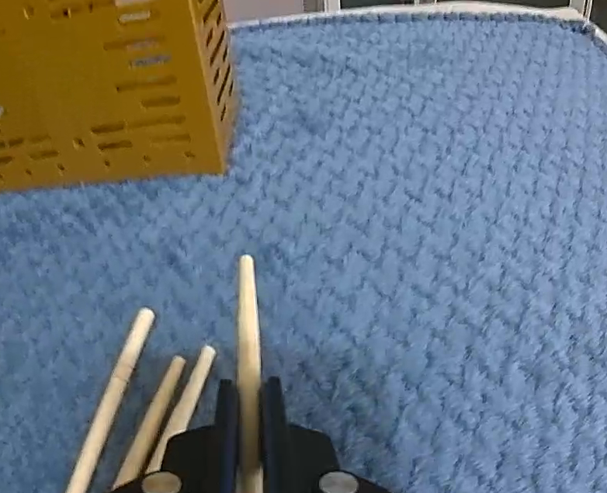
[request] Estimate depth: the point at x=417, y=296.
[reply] It's roughly 18.2 centimeters from the lens.
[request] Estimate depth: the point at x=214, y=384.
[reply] It's roughly 15.8 centimeters from the lens.
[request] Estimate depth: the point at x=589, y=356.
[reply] It's roughly 15.7 centimeters from the lens.
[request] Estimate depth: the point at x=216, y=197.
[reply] It's roughly 22.4 centimeters from the lens.
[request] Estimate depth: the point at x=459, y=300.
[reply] It's roughly 17.9 centimeters from the lens.
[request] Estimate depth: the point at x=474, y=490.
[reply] It's roughly 12.9 centimeters from the lens.
